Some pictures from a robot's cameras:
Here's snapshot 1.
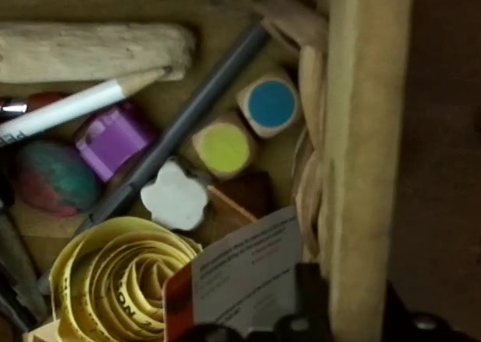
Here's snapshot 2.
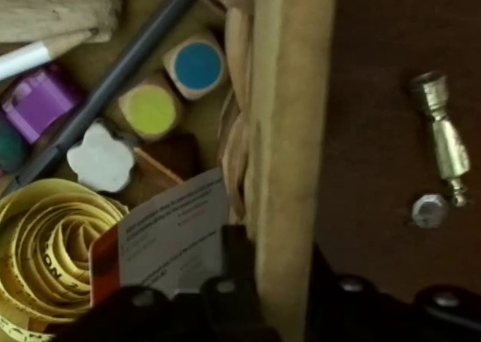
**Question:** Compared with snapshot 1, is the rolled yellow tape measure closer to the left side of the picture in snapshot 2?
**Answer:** yes

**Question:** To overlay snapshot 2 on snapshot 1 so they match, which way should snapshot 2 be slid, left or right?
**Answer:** right

